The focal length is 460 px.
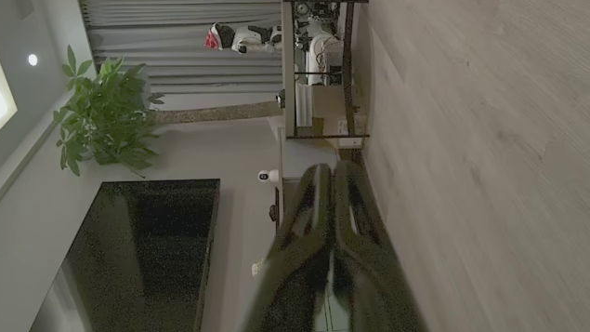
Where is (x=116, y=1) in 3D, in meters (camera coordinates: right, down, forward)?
(-1.426, -1.317, 3.678)

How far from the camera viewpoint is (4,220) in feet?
9.60

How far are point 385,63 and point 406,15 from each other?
395mm

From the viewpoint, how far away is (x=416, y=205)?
171.2 cm

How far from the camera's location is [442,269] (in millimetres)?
1485

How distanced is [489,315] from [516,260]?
0.23m

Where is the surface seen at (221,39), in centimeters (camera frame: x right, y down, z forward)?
(-55.2, -95.4, 346.3)

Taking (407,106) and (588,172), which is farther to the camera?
(407,106)

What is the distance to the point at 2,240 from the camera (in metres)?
2.80

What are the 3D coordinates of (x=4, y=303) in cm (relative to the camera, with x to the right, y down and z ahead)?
(-140.9, 65.8, 245.4)

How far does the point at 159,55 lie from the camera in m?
3.81

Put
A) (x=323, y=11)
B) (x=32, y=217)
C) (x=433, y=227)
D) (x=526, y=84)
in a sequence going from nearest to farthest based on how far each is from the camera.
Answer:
1. (x=526, y=84)
2. (x=433, y=227)
3. (x=32, y=217)
4. (x=323, y=11)

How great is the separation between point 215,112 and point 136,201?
724mm

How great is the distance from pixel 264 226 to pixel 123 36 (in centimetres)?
216.9

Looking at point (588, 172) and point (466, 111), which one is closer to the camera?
point (588, 172)

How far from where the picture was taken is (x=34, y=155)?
3430mm

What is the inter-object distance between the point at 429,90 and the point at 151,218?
1.81 metres

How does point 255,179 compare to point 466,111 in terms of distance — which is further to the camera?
point 255,179

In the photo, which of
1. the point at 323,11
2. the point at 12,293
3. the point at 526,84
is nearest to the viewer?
the point at 526,84

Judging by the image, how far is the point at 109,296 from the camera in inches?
90.67

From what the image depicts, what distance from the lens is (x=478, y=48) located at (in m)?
1.08

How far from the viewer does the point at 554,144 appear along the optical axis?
31.49 inches

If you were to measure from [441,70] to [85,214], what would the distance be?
228.0 cm
